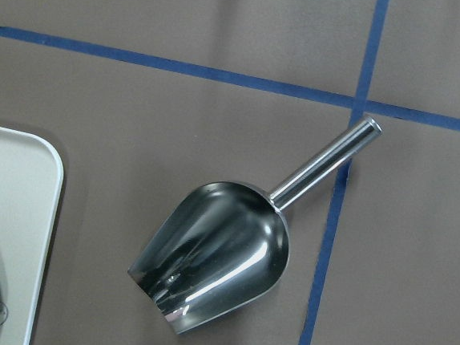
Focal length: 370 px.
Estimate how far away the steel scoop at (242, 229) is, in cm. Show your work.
Real span ≈ 23.0 cm
Opposite edges: (153, 302), (376, 123)
Apparent span = √((376 − 153)² + (302 − 123)²) = 286 px
Distance from the camera = focal length × real span ÷ apparent span = 370 × 23.0 ÷ 286 = 29.8 cm
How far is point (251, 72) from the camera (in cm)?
32.1
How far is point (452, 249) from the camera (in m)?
0.313
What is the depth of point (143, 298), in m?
0.333
